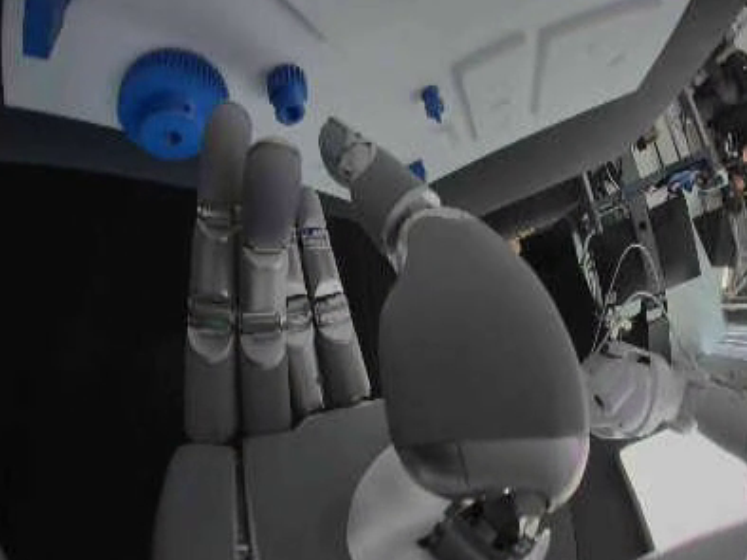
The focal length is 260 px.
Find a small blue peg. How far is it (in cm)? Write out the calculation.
Pixel: (287, 90)
Endpoints: (286, 65), (286, 124)
Apparent span = 124 - 65 = 59 px
True span: about 2.5 cm
Depth = focal length * true span / apparent span = 260 * 2.5 / 59 = 11.0 cm
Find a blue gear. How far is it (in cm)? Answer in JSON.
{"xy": [167, 103], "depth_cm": 8.6}
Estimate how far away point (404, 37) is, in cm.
11.7
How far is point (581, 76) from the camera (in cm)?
16.1
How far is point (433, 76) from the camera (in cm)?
15.0
